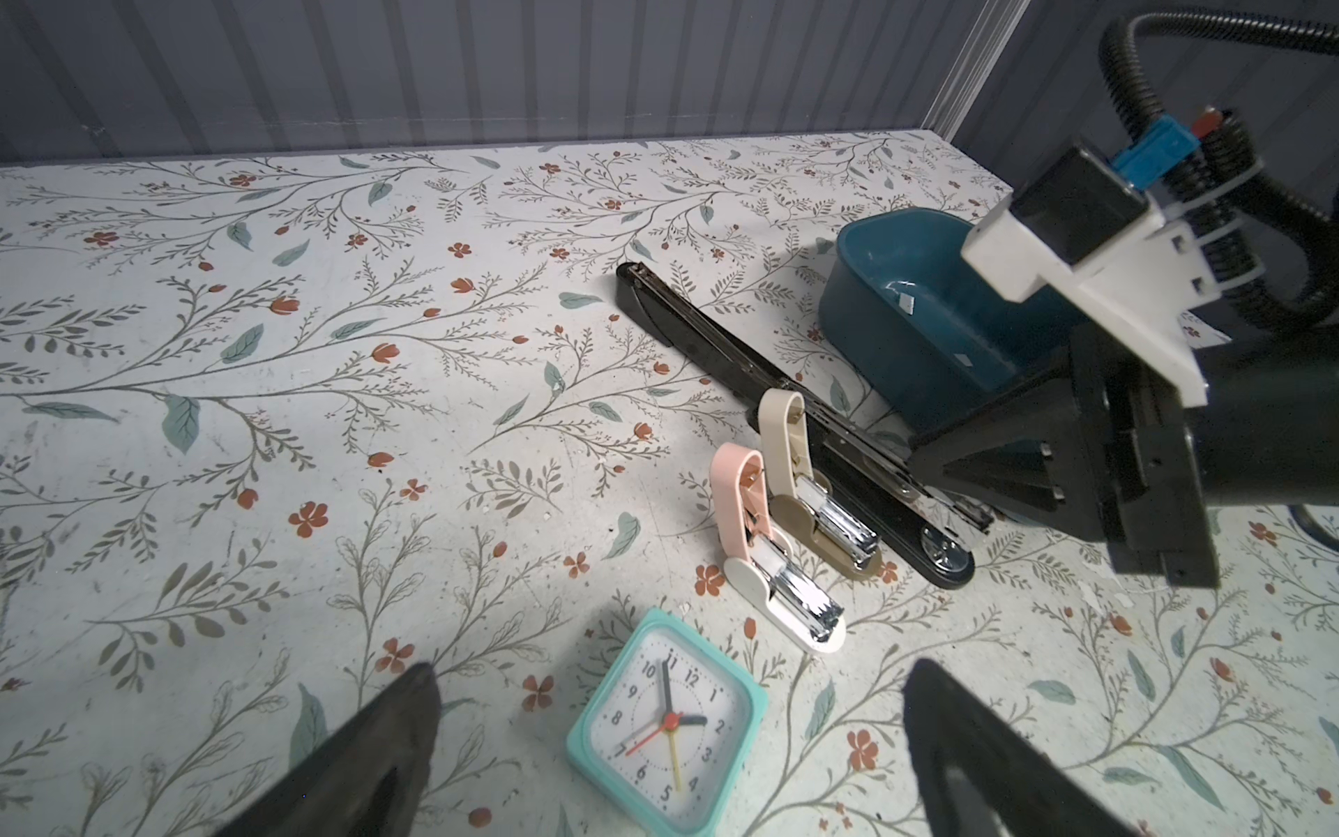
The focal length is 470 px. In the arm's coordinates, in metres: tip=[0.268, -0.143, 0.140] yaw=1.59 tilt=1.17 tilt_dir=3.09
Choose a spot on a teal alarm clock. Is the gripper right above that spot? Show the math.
Teal alarm clock: at (662, 736)
Spot straight below the gripper: (622, 762)
Error right in the picture ~ 0.015 m
Error up in the picture ~ 0.008 m
Picture right, in the arm's axes = (cos(yaw), sin(yaw)) = (cos(1.59), sin(1.59)) = (-0.019, 1.000)
Picture up, in the arm's axes = (-sin(yaw), cos(yaw)) = (-1.000, -0.019)
Move = error right * picture right + error up * picture up = 0.015 * (-0.019, 1.000) + 0.008 * (-1.000, -0.019) = (-0.008, 0.015) m
Target = tip + move = (0.268, -0.143) + (-0.008, 0.015) = (0.260, -0.128) m
Length of the move = sqrt((-0.008)**2 + 0.015**2) = 0.017 m
Lined up (within 0.02 m)? 0.017 < 0.02, so yes
